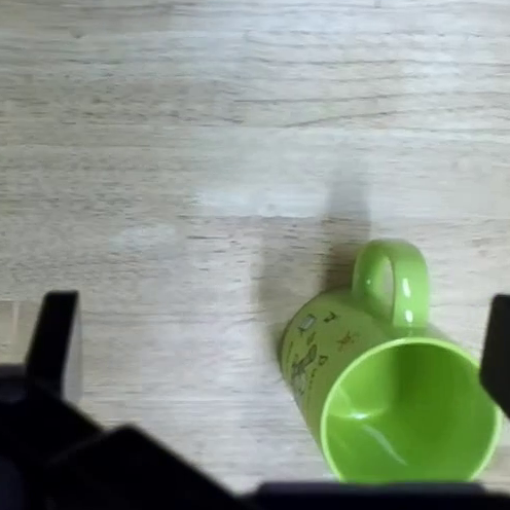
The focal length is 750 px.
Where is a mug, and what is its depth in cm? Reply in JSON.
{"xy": [400, 410], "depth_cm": 42.1}
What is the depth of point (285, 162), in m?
0.42
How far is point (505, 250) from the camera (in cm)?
43.4
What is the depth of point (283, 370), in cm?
43.4
